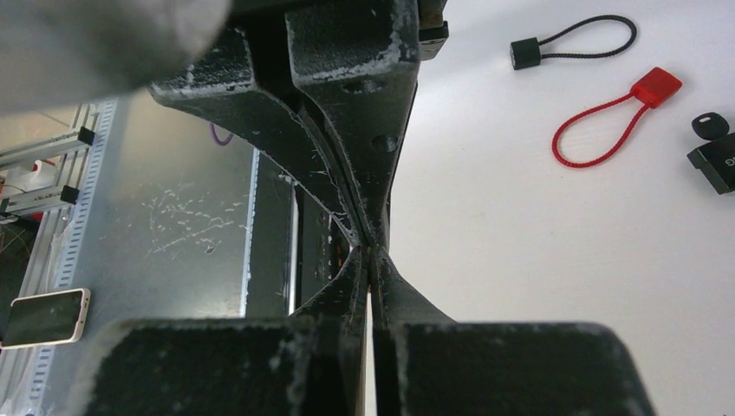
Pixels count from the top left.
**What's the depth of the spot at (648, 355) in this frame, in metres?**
Approximately 0.334 m.

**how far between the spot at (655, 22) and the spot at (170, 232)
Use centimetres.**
Approximately 70.3 cm.

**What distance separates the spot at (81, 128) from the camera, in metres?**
Approximately 0.700 m.

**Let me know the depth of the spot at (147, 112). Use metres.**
Approximately 0.689 m.

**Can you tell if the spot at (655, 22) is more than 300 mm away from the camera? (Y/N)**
Y.

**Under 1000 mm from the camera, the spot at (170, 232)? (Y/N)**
Y.

